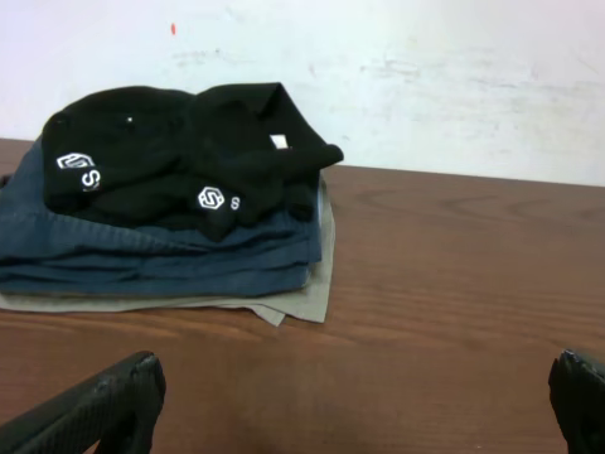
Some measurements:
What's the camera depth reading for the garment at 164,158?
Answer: I'd say 30.8 cm.
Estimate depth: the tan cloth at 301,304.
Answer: 34.1 cm.
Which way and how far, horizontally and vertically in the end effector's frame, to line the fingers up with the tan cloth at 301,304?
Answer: Aligning the claw with the tan cloth at 301,304 in the gripper's frame takes 4.8 cm to the left and 13.5 cm down.
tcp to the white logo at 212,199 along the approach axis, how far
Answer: 21.8 cm from the fingertips.
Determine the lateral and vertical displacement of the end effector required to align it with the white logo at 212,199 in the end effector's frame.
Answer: The gripper should go 11.2 cm to the left and 4.6 cm down.
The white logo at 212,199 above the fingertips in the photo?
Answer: Yes.
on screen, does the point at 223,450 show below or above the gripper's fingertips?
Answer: The point at 223,450 appears below the gripper's fingertips in the shot.
